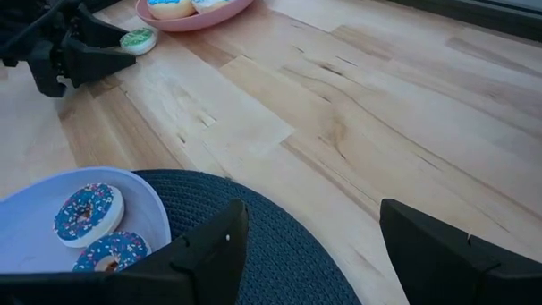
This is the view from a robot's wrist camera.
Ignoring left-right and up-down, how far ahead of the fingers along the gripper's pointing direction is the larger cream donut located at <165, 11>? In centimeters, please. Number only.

35.8

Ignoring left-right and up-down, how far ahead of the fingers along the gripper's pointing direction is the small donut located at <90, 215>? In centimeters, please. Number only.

8.3

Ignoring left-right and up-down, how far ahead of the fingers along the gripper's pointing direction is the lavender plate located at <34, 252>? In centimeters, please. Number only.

8.1

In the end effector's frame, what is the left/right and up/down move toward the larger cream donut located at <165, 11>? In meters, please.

left 0.182, then up 0.108

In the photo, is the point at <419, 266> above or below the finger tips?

below

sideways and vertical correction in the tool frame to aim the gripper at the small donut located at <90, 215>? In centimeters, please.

left 15.0, then down 5.4

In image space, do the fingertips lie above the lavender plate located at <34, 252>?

yes

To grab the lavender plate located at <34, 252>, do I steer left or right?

left

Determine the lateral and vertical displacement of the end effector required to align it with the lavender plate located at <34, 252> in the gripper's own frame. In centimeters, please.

left 19.9, then down 8.5

